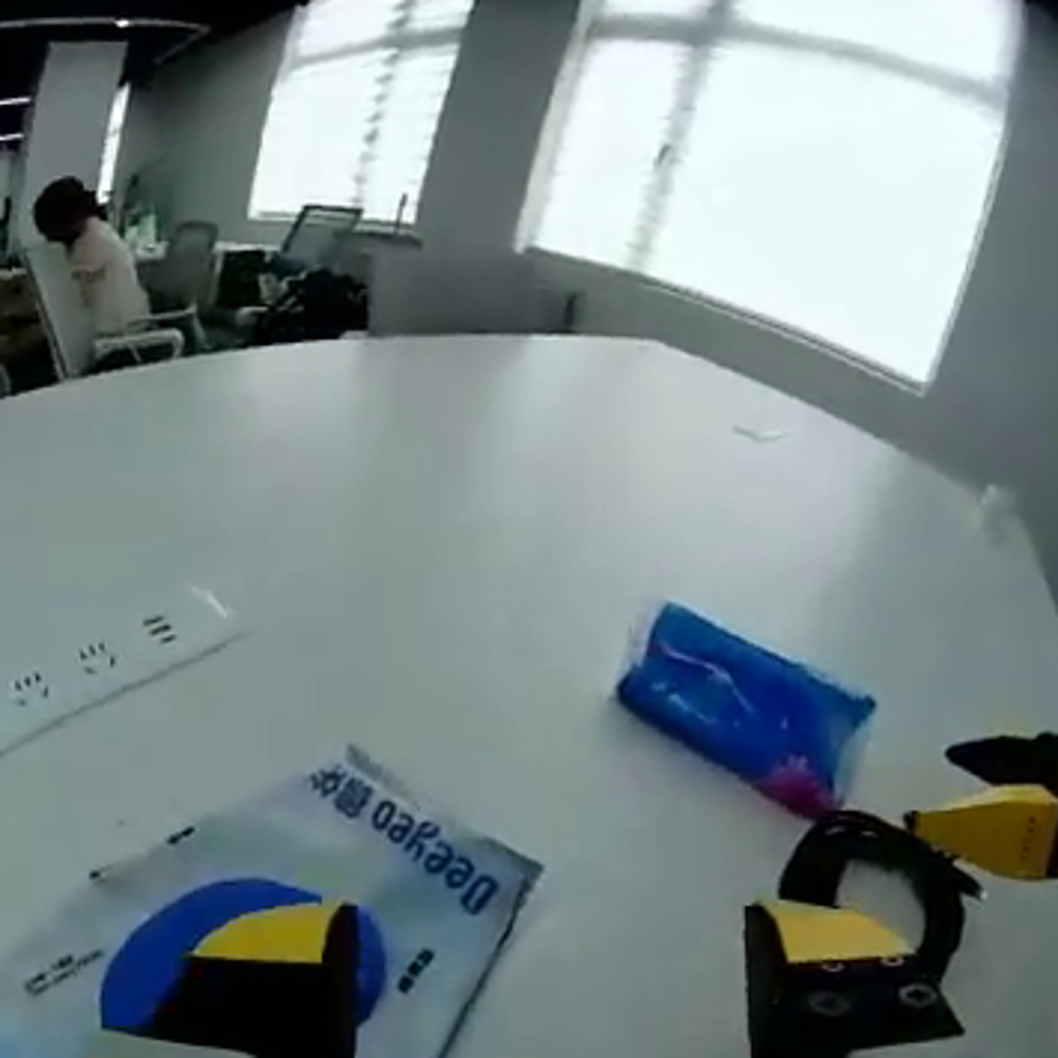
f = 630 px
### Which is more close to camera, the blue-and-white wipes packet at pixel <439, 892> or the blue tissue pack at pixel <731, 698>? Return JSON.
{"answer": "blue-and-white wipes packet"}

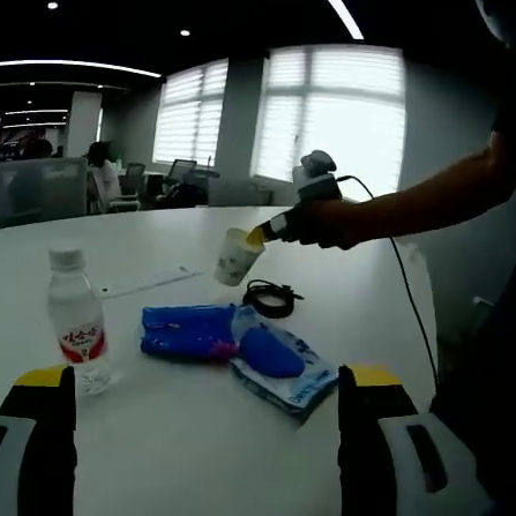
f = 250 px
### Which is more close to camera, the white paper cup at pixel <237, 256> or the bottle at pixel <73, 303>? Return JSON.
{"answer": "bottle"}

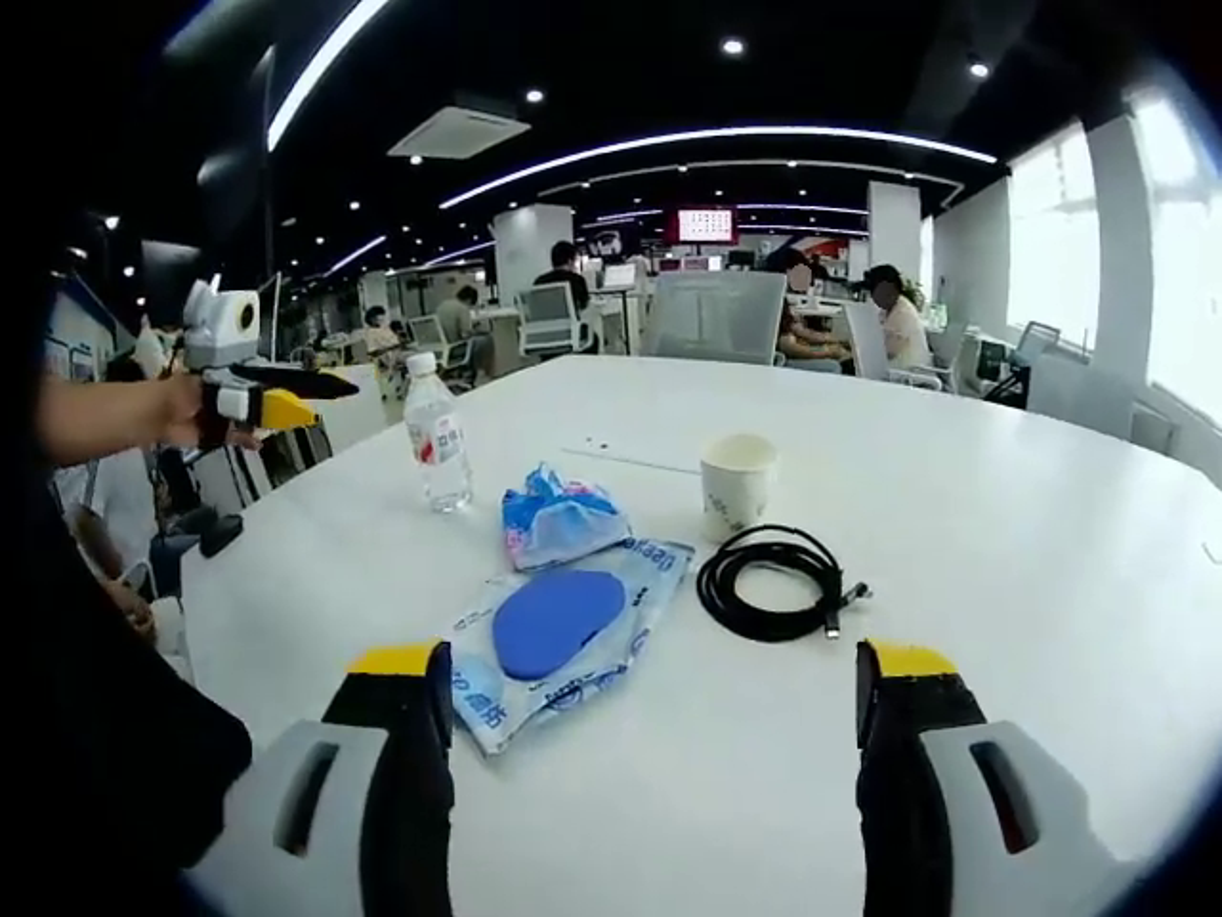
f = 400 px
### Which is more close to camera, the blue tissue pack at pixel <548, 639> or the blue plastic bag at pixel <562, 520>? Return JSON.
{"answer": "blue tissue pack"}

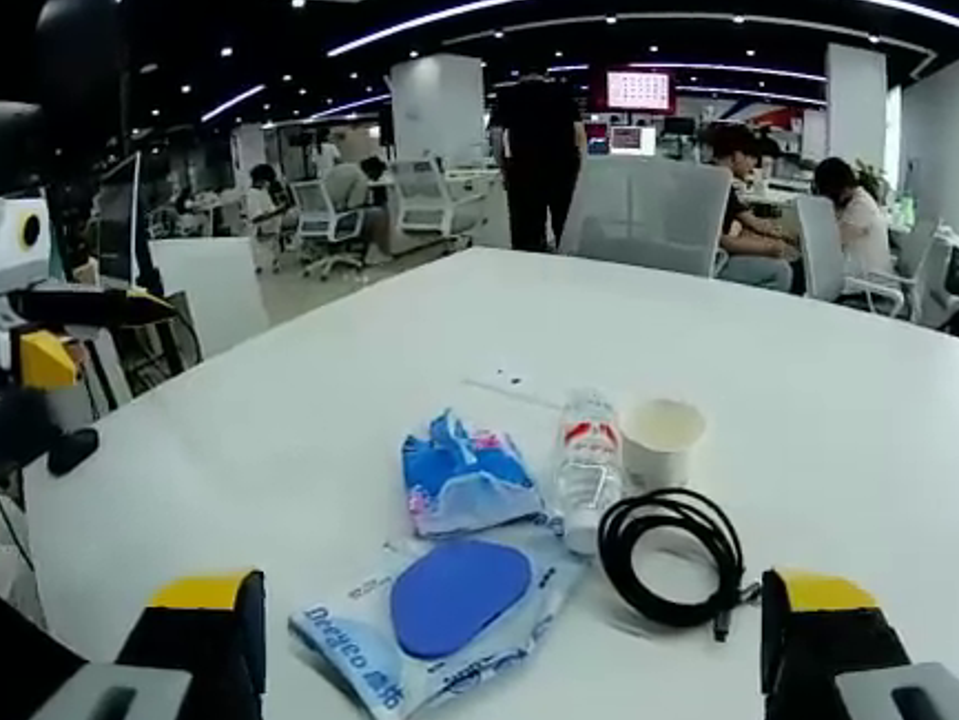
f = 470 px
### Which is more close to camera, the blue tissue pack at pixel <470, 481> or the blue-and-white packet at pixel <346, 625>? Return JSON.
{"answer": "blue-and-white packet"}

